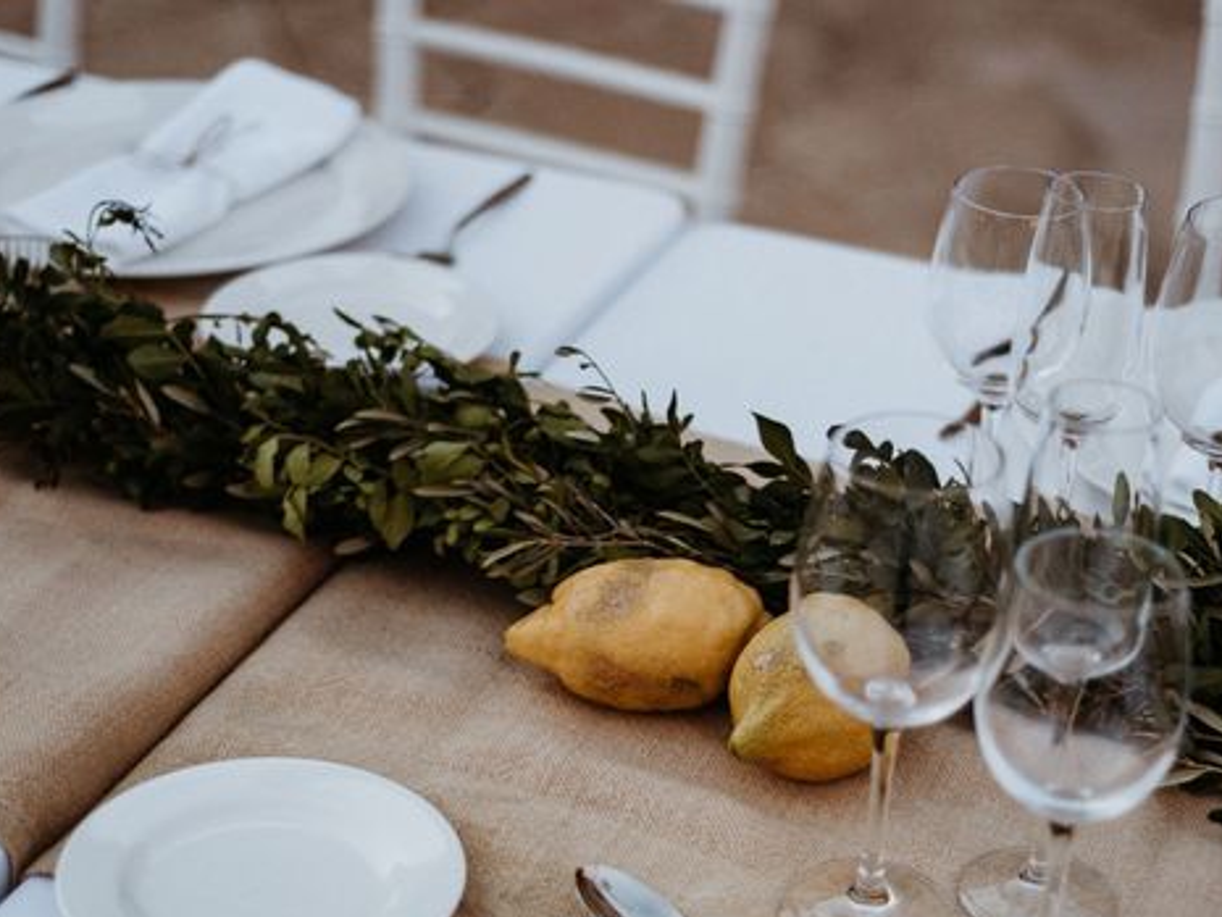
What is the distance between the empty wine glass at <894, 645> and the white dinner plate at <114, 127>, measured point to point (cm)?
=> 81.2
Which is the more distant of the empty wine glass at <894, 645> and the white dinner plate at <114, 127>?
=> white dinner plate
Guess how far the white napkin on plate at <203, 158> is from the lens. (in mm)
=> 1675
